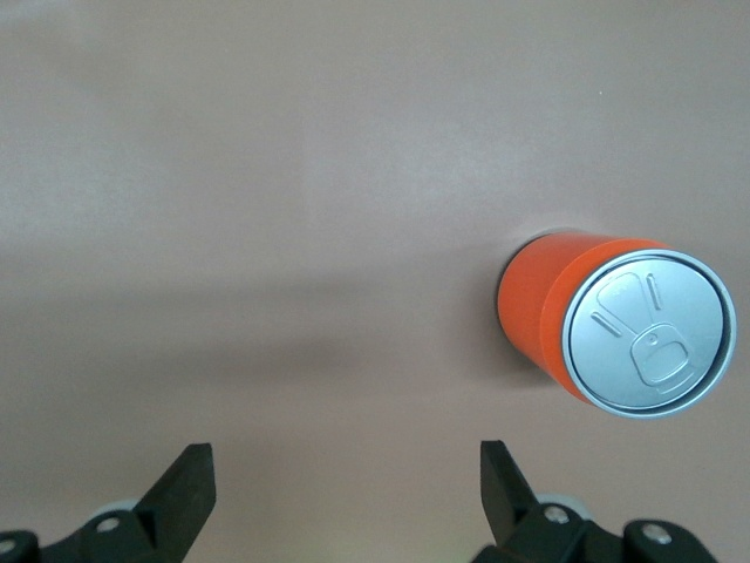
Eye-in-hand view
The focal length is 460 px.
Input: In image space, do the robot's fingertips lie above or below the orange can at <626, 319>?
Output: below
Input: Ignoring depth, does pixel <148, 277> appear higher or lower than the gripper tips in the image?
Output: higher
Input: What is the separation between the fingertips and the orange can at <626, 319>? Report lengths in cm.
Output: 37.1
